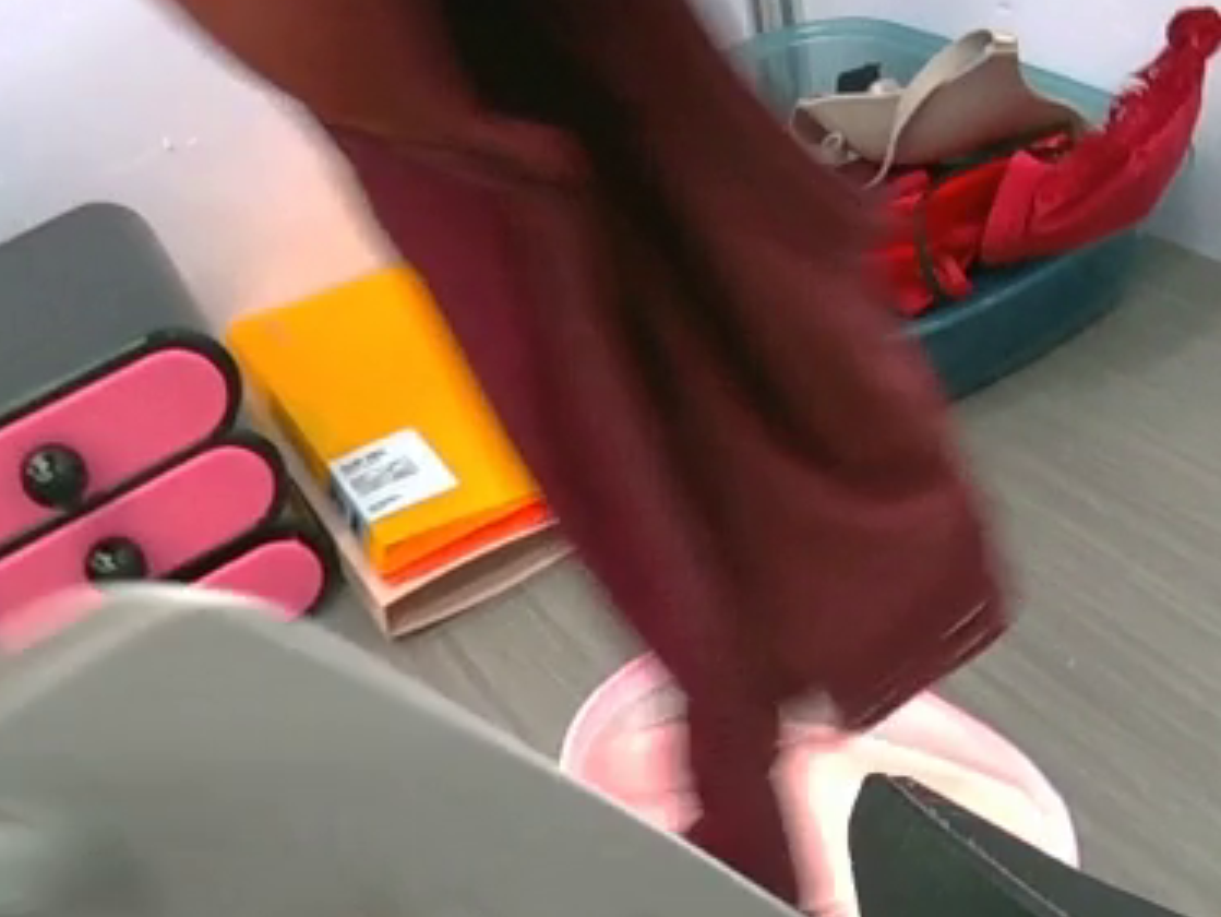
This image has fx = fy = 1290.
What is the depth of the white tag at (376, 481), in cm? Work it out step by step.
Real size: about 5.6 cm
Endpoints: (342, 497), (435, 455)
Size in pixels = sqrt((435 - 342)^2 + (497 - 455)^2) = 102 px
Depth = focal length * real size / size in pixels = 1290 * 5.6 / 102 = 70.8 cm
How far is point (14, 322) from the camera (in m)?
0.643
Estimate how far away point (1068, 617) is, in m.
0.561
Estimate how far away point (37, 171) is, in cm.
77.2
